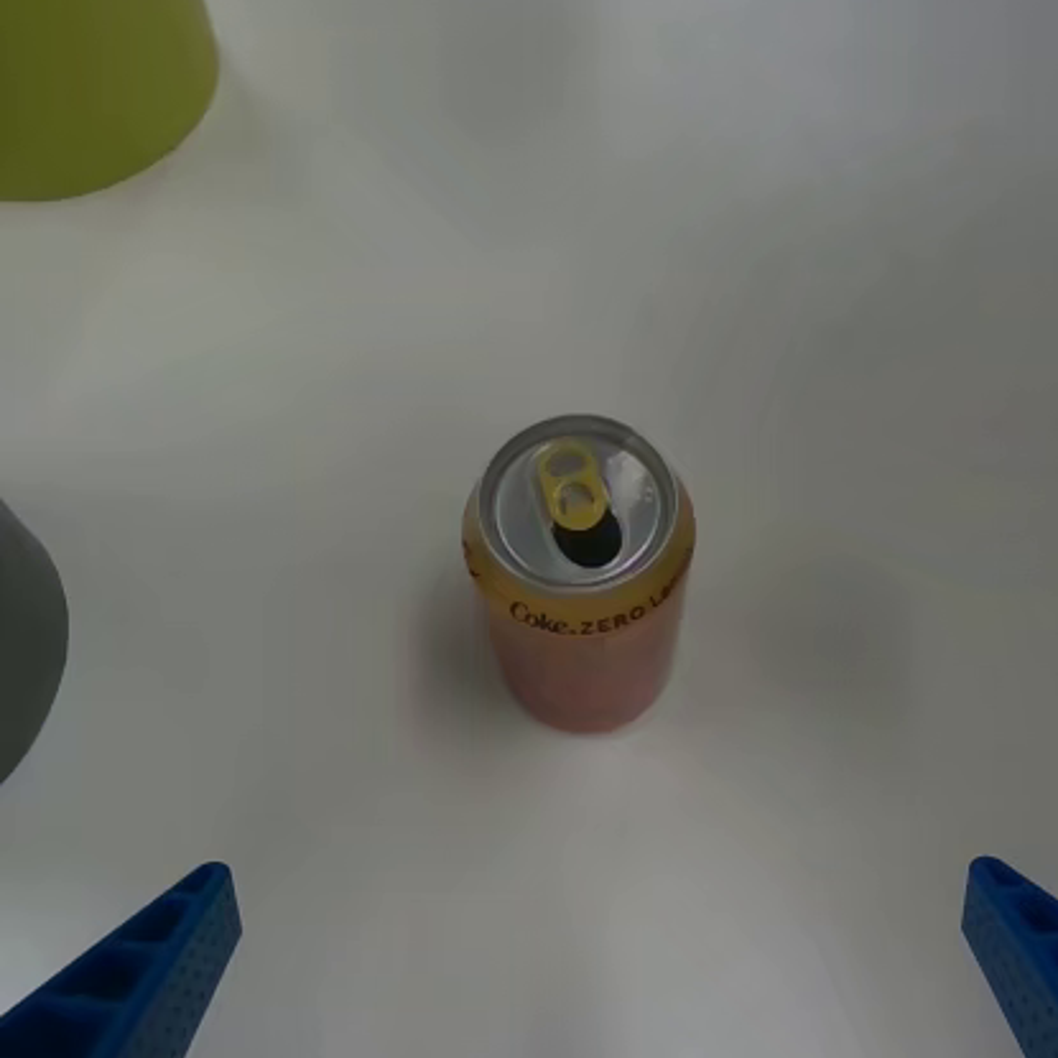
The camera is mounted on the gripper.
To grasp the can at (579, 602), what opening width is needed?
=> 59 mm.
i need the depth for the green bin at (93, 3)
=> 416 mm.
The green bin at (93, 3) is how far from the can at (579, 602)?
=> 361 mm.
